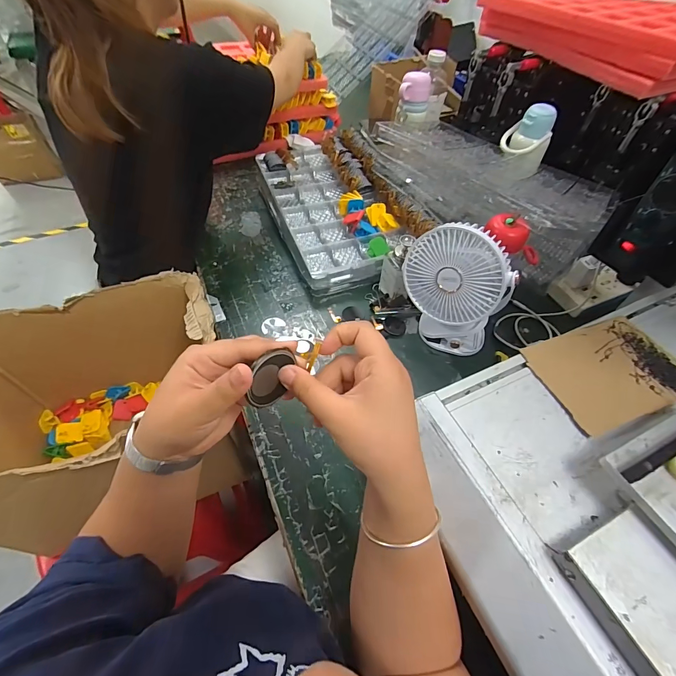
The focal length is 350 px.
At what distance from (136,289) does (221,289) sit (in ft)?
0.46

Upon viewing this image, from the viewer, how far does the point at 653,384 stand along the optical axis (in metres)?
0.37

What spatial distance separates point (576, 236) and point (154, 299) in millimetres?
761

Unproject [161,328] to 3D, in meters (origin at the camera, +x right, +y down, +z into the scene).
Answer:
(-0.322, -0.017, 0.642)

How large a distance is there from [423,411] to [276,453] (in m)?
0.22

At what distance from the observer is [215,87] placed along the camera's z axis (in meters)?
0.58

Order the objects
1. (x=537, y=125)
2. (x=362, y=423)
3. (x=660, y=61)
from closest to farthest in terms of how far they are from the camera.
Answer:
(x=362, y=423) < (x=660, y=61) < (x=537, y=125)

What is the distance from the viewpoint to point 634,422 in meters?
0.34

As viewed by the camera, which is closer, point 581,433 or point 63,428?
point 581,433

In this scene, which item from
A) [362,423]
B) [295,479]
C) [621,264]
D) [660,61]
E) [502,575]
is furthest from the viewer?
[660,61]

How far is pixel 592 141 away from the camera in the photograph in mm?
802

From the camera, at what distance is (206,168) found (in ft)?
2.12

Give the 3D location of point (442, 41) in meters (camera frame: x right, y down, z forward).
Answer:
(0.332, -0.945, 1.117)

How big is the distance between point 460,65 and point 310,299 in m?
0.96

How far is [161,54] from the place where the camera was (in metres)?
0.52

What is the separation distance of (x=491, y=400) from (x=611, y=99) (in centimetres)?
79.0

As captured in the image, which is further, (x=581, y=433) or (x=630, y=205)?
(x=630, y=205)

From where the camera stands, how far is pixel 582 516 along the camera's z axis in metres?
0.30

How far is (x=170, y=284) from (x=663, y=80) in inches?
36.44

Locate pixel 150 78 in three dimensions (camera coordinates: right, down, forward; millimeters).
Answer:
(-291, -404, 546)

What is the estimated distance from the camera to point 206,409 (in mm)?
238

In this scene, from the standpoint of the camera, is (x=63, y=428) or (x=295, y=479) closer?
(x=295, y=479)

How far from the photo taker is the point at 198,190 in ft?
2.16
